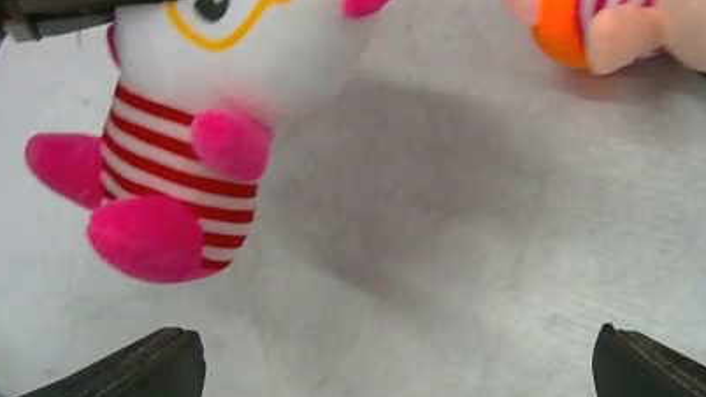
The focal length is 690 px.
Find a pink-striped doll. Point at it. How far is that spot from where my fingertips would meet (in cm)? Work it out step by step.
Where the fingertips would meet: at (385, 334), depth ≈ 14.9 cm
Pink-striped doll: at (223, 64), depth ≈ 27.0 cm
Ahead = object depth - fingertip depth = 27.0 - 14.9 = 12.1 cm
Right of the fingertips ≈ -6.5 cm
Down from the fingertips ≈ -9.0 cm
Distance = √(ahead² + right² + down²) = √(12.1² + (-6.5)² + (-9.0)²) = 16.4 cm
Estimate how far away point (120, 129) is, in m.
0.296
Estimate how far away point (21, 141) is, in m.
0.618
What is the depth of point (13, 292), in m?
0.551
